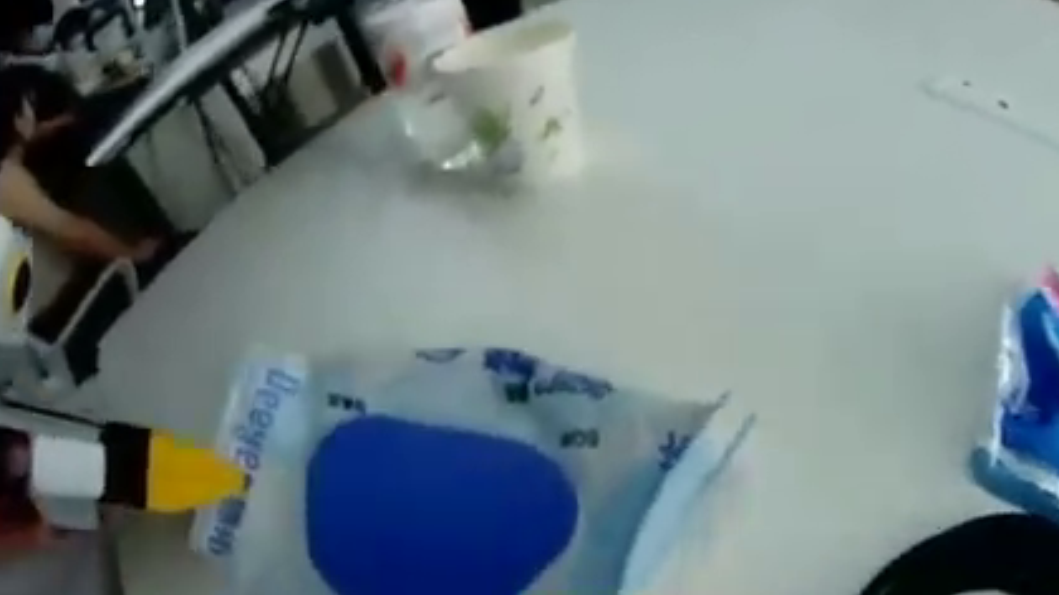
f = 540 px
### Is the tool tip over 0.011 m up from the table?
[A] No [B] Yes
[B]

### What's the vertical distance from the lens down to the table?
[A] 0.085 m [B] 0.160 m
[B]

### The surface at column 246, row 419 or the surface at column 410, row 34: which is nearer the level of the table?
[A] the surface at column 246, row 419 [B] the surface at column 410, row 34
[A]

